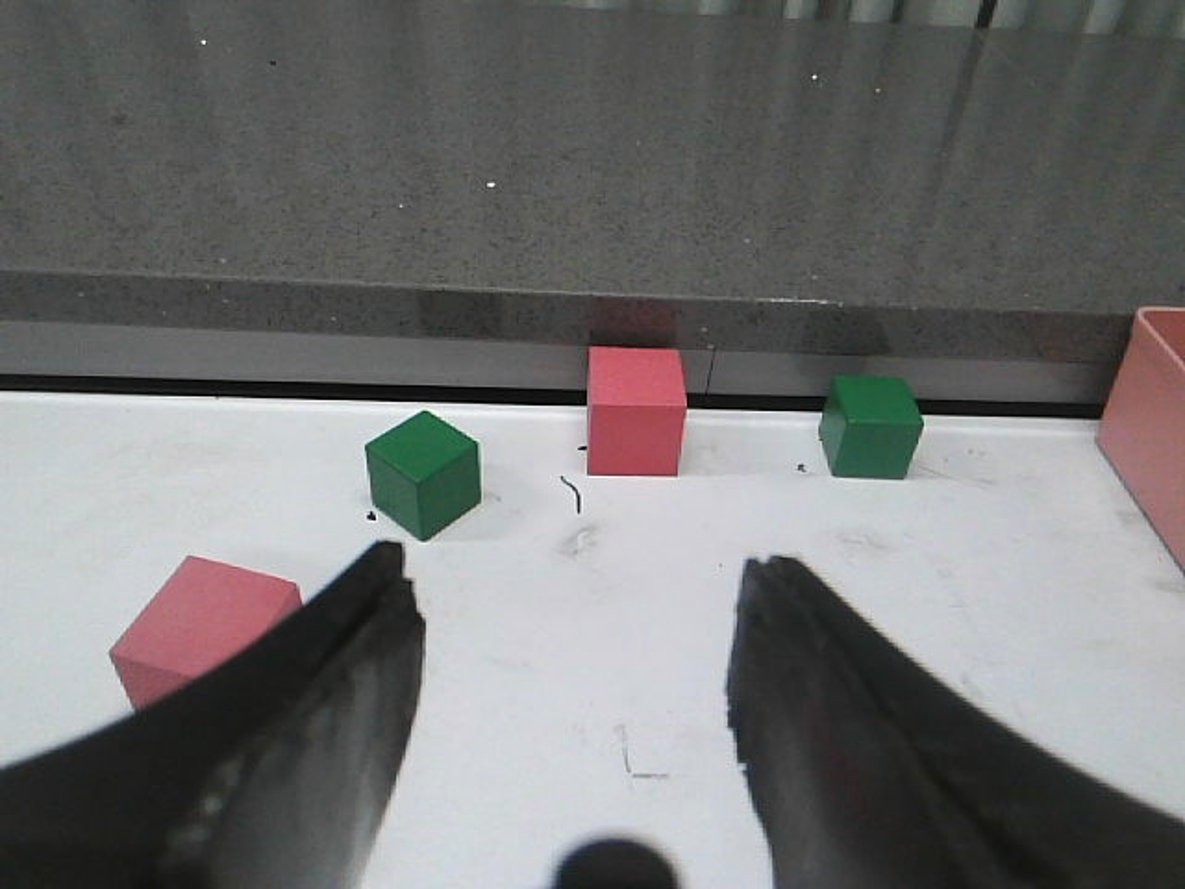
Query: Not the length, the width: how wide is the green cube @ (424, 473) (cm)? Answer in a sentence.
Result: The width across the green cube @ (424, 473) works out to 7.3 cm.
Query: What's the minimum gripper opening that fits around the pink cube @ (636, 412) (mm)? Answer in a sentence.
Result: The span of the pink cube @ (636, 412) from edge to edge is 60 mm.
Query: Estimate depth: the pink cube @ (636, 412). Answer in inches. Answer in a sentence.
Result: From the viewpoint of this photo, the pink cube @ (636, 412) is 21.8 in away.
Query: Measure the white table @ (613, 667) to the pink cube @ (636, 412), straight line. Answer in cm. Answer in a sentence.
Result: From the white table @ (613, 667) to the pink cube @ (636, 412) it is 15.4 cm.
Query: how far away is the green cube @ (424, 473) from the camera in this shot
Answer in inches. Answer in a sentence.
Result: In this image, the depth of the green cube @ (424, 473) is roughly 20.2 in.
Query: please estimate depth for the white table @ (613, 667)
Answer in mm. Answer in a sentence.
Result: The camera is separated from the white table @ (613, 667) by 477 mm.
